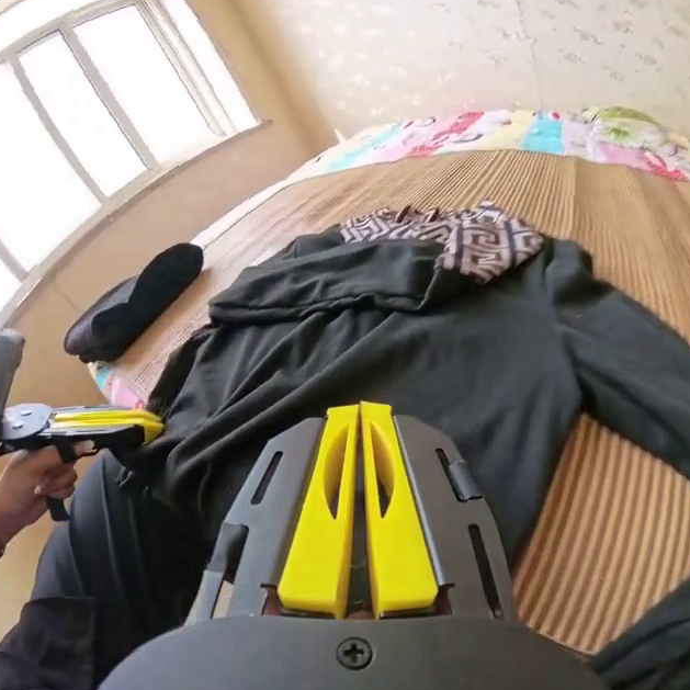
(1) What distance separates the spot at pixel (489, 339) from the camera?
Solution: 21.5 cm, roughly.
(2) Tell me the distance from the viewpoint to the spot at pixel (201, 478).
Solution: That's 21.1 cm.
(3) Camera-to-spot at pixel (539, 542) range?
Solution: The depth is 12.1 cm.
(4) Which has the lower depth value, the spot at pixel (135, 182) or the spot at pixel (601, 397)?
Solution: That's the spot at pixel (601, 397).
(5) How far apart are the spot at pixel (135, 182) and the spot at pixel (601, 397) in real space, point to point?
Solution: My estimate is 180.1 cm.
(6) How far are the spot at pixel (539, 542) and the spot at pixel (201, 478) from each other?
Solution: My estimate is 23.8 cm.
